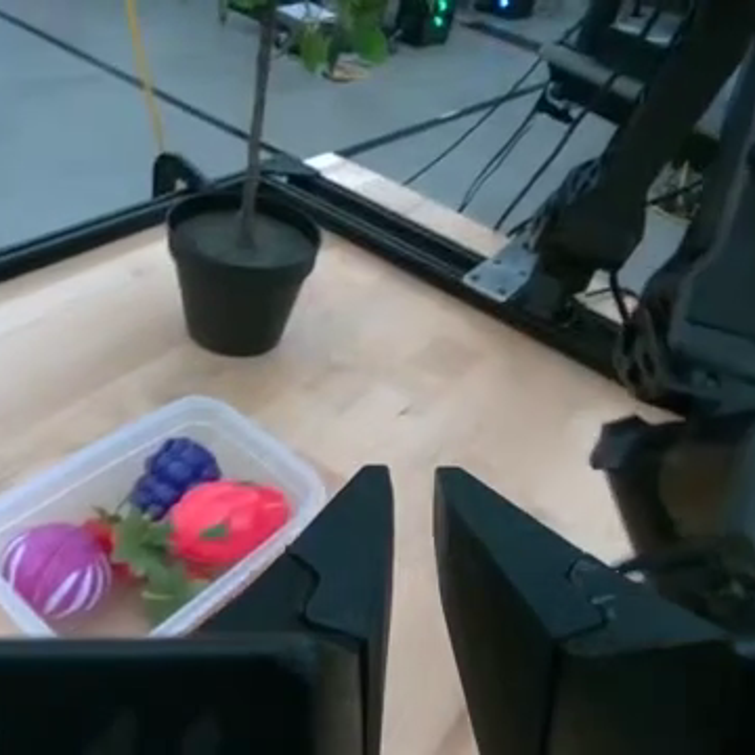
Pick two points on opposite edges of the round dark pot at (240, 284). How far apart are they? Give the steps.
Physical span ≈ 9.9 cm
Edge pixels: (179, 274), (309, 274)
Apparent span = 309 - 179 = 130 px
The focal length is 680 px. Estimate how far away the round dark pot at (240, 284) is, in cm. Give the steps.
Distance from the camera = focal length · physical span / apparent span = 680 · 9.9 / 130 = 51.8 cm
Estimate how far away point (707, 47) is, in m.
0.431
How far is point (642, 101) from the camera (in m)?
0.488
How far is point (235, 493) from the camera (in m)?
0.378
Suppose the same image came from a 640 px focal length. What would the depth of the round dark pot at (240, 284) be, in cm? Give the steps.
Distance from the camera = focal length · physical span / apparent span = 640 · 9.9 / 130 = 48.7 cm
